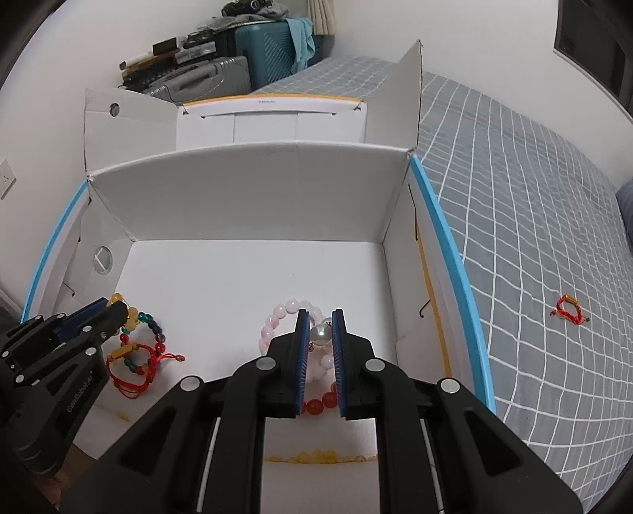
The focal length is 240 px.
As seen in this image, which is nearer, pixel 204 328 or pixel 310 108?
pixel 204 328

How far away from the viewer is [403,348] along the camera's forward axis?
18.2cm

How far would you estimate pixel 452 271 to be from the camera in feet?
0.381

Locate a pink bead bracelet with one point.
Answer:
(277, 320)

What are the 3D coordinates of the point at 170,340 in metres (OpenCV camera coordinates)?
(-0.147, 0.080, 0.193)

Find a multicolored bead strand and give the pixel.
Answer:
(148, 320)

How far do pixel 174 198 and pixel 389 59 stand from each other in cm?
108.2

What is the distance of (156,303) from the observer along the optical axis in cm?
21.3

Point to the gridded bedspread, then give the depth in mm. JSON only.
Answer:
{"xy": [514, 198], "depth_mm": 357}

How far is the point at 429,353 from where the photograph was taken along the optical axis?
0.449 ft

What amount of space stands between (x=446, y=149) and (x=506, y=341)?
0.414m

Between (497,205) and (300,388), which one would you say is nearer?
(300,388)

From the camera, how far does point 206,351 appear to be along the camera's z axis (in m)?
0.191

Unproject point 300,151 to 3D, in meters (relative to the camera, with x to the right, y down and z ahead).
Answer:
(-0.017, -0.081, 0.174)

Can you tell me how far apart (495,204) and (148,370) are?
20.77 inches

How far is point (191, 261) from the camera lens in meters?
0.243

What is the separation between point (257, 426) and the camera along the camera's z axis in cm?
5.0

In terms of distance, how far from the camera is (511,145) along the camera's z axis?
0.514m

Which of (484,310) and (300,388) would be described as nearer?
(300,388)

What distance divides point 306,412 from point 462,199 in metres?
0.357

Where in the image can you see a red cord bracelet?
(131,376)
